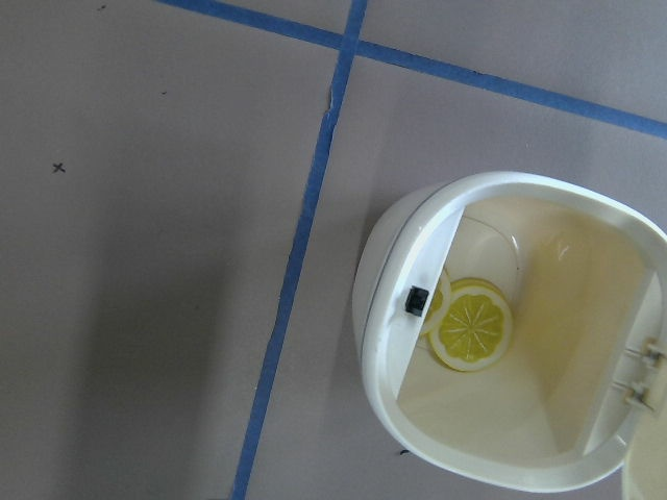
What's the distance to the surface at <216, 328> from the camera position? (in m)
It's about 0.331 m away.
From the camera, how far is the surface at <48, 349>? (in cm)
It's 32.6 cm away.
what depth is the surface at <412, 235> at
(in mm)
The surface at <412, 235> sits about 199 mm away.
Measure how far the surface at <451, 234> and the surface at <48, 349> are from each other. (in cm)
Best guess: 28.3 cm.
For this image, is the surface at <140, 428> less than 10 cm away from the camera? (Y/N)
N
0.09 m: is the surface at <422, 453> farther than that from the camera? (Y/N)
Y
